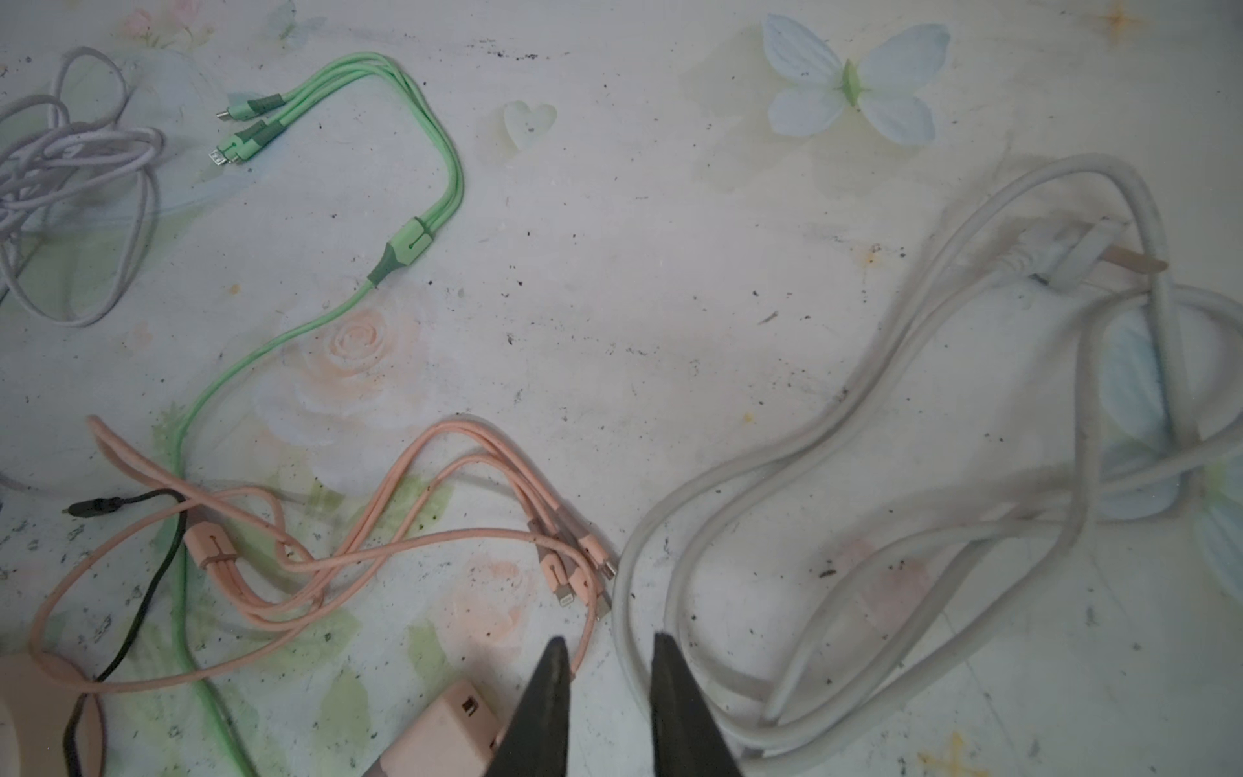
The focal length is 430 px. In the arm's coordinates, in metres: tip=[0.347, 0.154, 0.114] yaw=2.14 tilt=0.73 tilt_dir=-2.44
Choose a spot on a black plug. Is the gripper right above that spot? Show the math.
Black plug: pixel (92, 508)
Where the gripper would land: (631, 594)
Error right in the image ≈ -0.275 m
Error up in the image ≈ 0.038 m
Image right, in the arm's axes = (cos(yaw), sin(yaw)) = (cos(2.14), sin(2.14)) = (-0.539, 0.842)
Image up, in the arm's axes = (-sin(yaw), cos(yaw)) = (-0.842, -0.539)
Move = error right · image right + error up · image up = -0.275 · (-0.539, 0.842) + 0.038 · (-0.842, -0.539) = (0.116, -0.252) m
Goal = tip + move = (0.347, 0.154) + (0.116, -0.252) = (0.463, -0.098) m
Distance to move = √(0.116² + (-0.252)²) = 0.277 m
Lined up (within 0.02 m)? 0.277 ≥ 0.02, so no
